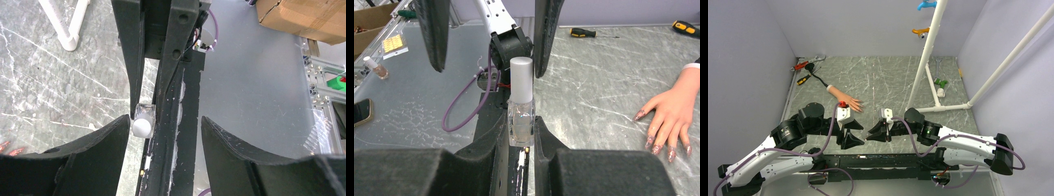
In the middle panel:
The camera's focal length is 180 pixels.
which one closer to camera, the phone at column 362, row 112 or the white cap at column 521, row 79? The closer one is the white cap.
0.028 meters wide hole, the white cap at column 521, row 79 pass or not Yes
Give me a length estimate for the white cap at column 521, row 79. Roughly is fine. About 0.03 meters.
